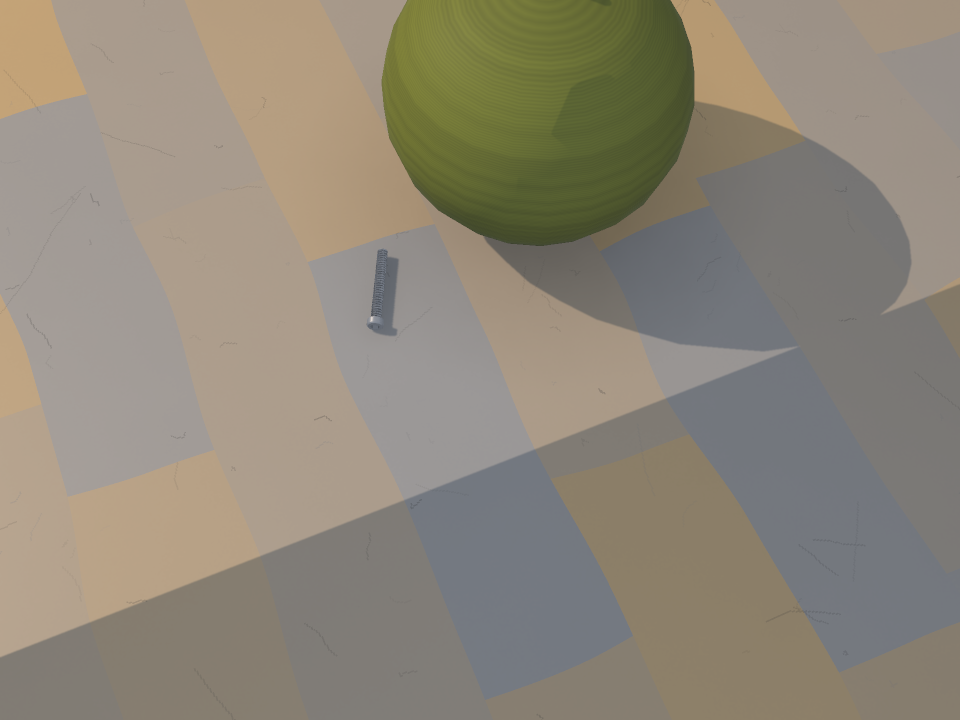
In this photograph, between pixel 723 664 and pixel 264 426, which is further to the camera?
pixel 264 426

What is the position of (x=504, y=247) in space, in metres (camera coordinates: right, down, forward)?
(0.007, -0.032, 0.338)

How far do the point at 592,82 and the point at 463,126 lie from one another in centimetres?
3.2

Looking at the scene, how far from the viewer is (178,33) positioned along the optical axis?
0.38m

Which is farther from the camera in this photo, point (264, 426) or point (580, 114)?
point (264, 426)

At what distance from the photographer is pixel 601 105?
0.28 meters

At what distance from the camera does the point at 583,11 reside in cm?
28.0

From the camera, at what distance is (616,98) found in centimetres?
28.0

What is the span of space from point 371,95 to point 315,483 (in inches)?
5.07

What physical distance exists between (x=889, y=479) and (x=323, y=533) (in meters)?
0.15

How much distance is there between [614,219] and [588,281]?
2.9 cm

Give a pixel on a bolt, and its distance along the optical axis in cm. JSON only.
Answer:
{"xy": [378, 292], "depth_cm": 32.6}

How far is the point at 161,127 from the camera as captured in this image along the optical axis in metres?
0.36

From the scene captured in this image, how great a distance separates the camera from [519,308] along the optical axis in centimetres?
32.8

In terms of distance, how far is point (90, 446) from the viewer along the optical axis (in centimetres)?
30.7

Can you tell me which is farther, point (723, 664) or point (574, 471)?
point (574, 471)

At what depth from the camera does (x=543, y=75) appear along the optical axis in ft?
0.91

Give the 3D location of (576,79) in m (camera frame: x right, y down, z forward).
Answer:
(0.023, -0.066, 0.277)
